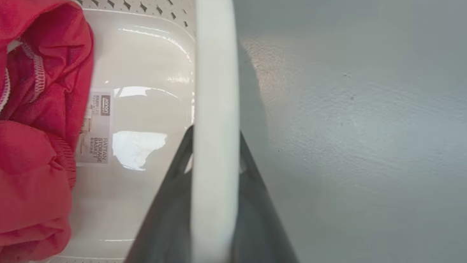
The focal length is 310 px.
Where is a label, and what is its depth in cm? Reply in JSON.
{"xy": [94, 149], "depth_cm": 21.5}
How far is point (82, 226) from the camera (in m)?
0.21
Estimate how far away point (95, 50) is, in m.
0.22
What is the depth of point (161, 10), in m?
0.20
